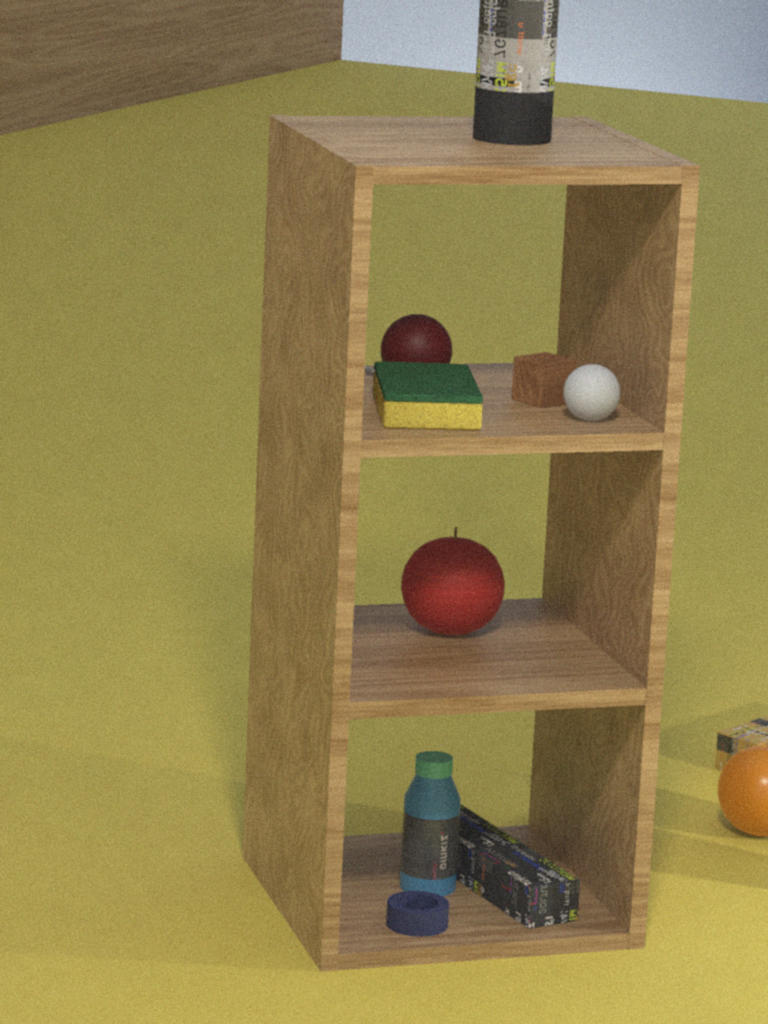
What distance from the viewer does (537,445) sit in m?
2.437

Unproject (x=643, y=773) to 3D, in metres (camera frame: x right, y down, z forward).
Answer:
(0.200, 0.202, 2.533)

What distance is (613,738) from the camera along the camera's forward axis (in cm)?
258.8

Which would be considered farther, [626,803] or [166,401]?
[166,401]

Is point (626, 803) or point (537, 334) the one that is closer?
point (626, 803)

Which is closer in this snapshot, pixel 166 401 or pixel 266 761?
pixel 266 761

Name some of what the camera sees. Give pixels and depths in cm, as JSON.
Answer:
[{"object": "bottle", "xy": [430, 826], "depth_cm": 260.6}, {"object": "box", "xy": [514, 875], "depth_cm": 258.0}]

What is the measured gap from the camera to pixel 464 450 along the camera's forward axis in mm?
2421

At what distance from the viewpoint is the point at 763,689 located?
3.234 m

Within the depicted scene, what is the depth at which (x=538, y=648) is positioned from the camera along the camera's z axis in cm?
260.2

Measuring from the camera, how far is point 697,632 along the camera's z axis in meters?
3.413

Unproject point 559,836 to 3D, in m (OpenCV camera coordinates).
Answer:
(0.145, 0.269, 2.718)

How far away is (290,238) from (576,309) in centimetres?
26.1

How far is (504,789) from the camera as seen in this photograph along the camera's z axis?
2.916 m

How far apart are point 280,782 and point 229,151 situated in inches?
155.90

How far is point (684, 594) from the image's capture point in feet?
11.643

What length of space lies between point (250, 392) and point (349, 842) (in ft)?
5.674

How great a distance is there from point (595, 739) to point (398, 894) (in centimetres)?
20.4
